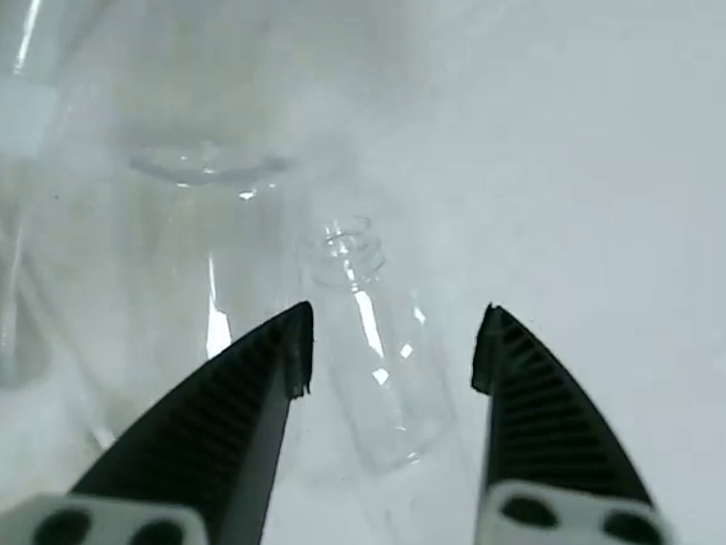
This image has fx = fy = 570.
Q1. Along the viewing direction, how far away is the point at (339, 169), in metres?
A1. 0.171 m

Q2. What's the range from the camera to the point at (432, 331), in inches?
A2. 7.8 in

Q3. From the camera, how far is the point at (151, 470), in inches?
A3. 3.4 in

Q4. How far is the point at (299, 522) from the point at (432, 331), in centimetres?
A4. 8.4 cm

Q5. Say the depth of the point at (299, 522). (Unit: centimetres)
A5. 20.9 cm

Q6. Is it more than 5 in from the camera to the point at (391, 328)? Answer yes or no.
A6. Yes

